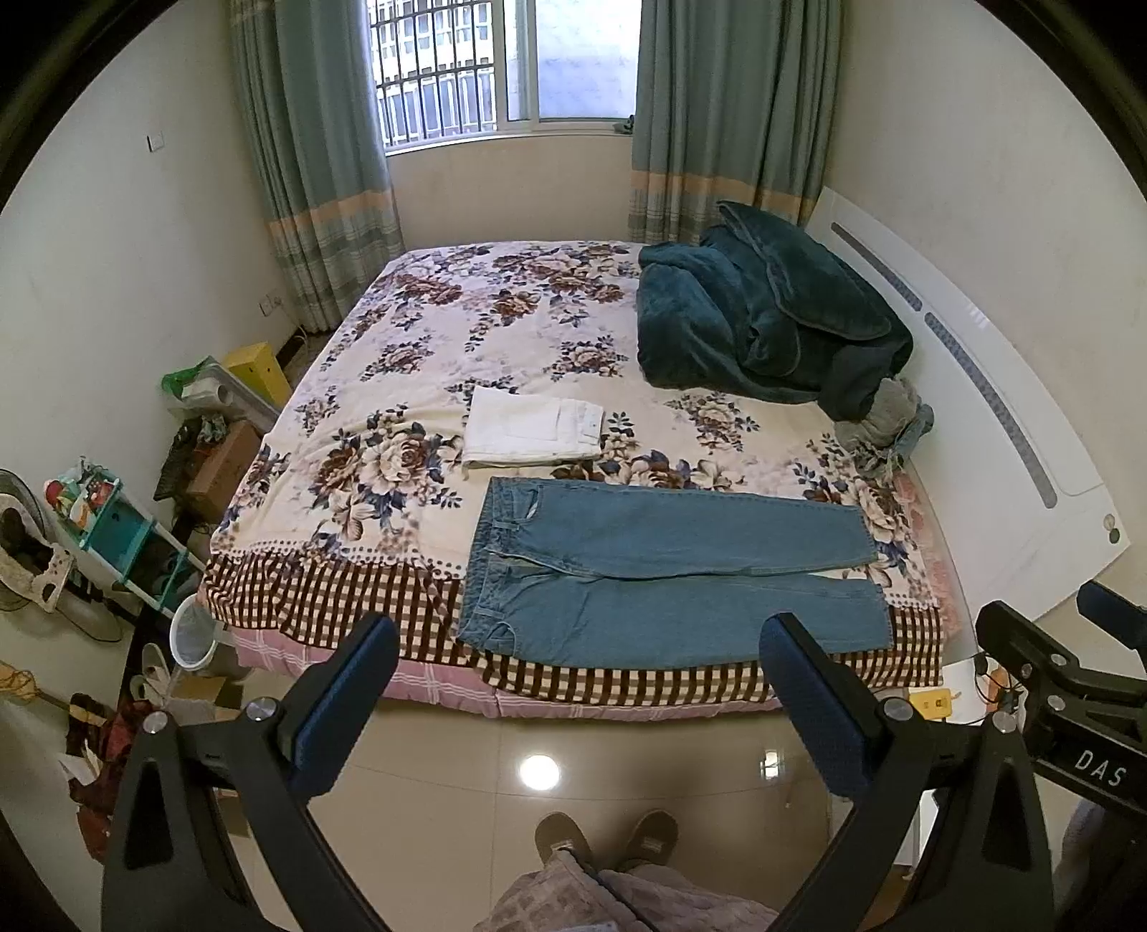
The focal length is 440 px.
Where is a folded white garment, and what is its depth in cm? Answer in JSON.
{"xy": [530, 426], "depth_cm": 99.8}
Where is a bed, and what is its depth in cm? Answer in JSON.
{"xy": [402, 401], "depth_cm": 108.5}
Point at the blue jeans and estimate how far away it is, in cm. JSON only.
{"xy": [666, 573], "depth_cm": 77.8}
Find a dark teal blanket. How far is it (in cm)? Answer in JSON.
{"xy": [767, 315], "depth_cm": 101.7}
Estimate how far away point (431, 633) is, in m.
0.70
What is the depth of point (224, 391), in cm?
127.0
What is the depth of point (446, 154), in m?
1.58
